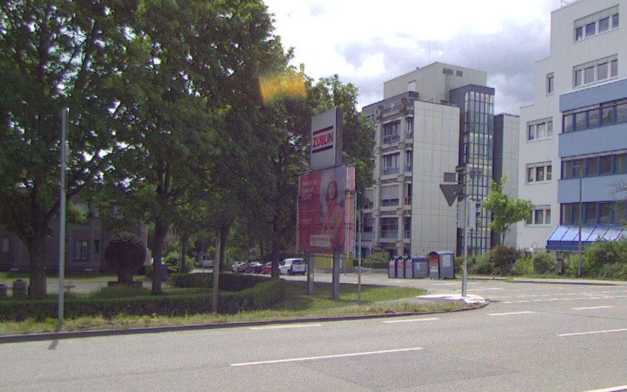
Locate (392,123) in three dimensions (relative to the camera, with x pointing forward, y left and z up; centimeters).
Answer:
(7541, -965, 834)

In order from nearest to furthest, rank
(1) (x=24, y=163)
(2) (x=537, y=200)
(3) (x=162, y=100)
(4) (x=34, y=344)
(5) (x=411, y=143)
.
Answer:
(4) (x=34, y=344) → (1) (x=24, y=163) → (3) (x=162, y=100) → (2) (x=537, y=200) → (5) (x=411, y=143)

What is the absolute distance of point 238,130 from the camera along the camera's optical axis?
23994 mm

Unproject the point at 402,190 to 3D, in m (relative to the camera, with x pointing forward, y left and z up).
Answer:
(67.97, -9.89, 0.52)

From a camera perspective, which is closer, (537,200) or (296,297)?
(296,297)

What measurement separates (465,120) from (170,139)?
192ft

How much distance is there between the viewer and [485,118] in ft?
238

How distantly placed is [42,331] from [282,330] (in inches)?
152

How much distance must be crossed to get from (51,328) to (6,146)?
7815 mm

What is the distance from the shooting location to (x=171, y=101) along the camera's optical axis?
1795cm

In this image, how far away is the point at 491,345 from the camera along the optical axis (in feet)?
29.2

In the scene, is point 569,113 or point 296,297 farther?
point 569,113

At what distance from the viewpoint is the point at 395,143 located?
6856 cm

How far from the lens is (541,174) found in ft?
175

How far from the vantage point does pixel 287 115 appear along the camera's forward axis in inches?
1153

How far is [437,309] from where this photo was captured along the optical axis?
47.4ft

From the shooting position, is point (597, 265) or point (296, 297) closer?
point (296, 297)

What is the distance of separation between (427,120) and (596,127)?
23.4 m

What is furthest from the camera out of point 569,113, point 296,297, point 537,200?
point 537,200

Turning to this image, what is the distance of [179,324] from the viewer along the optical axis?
11034 mm

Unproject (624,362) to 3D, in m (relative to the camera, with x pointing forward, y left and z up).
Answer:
(7.54, -3.96, -2.03)

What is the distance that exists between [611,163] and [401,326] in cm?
4115

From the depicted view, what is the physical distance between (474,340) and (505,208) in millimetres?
36571
